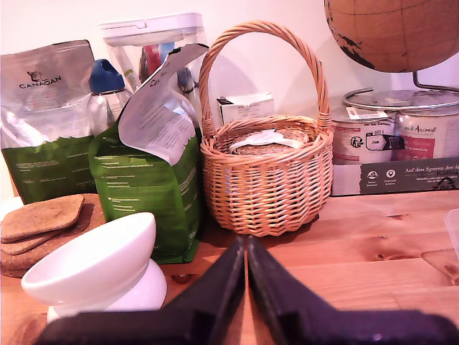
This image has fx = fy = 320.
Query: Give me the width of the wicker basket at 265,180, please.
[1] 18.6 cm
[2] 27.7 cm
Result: 1
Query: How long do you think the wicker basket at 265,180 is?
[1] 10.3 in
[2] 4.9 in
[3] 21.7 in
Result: 1
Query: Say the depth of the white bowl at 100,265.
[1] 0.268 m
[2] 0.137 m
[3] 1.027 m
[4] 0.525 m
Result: 1
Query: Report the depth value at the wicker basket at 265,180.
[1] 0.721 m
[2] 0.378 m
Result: 2
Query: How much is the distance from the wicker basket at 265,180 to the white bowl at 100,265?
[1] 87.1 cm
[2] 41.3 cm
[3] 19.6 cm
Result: 3
